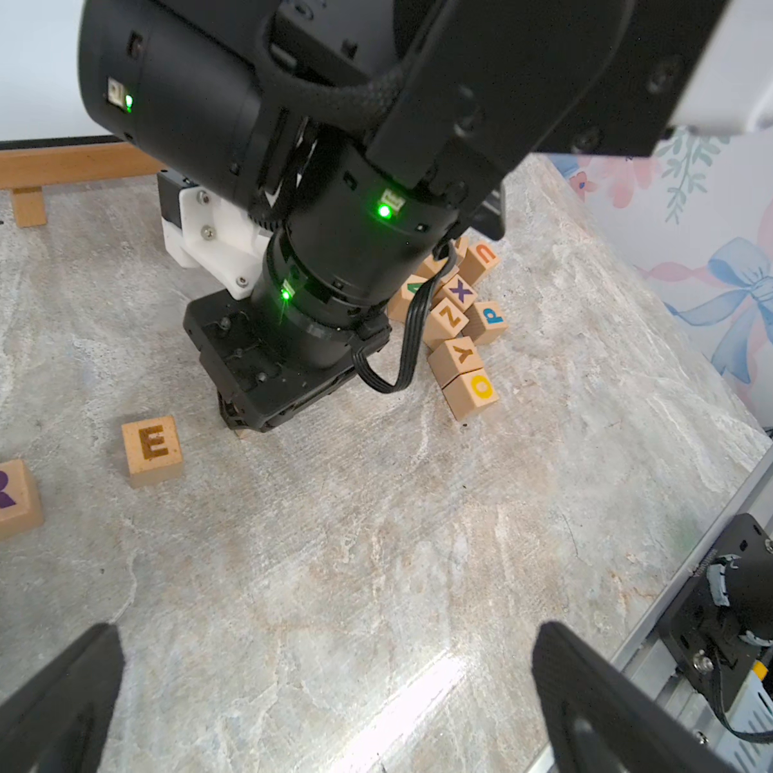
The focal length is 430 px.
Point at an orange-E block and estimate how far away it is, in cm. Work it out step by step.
Position in the image: (470, 393)
Edge pixels: (448, 404), (491, 383)
Span in the image = √((491 − 448)² + (404 − 383)²) = 48 px
Physical span ≈ 3.9 cm
Depth = focal length × physical span / span in the image = 430 × 3.9 / 48 = 34.9 cm
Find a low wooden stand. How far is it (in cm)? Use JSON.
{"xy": [19, 172], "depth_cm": 27.7}
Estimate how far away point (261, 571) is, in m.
0.28
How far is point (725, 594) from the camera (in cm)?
37.7
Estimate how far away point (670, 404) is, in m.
0.50
